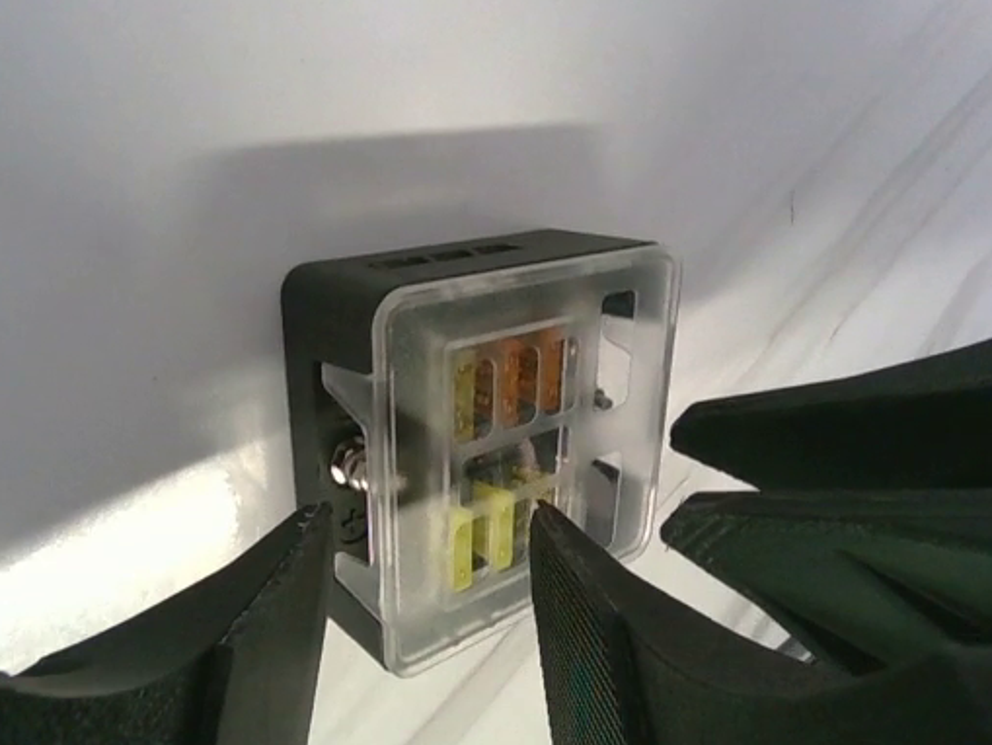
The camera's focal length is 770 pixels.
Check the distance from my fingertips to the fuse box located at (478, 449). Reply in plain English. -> The fingertips are 2.3 cm from the fuse box located at (478, 449).
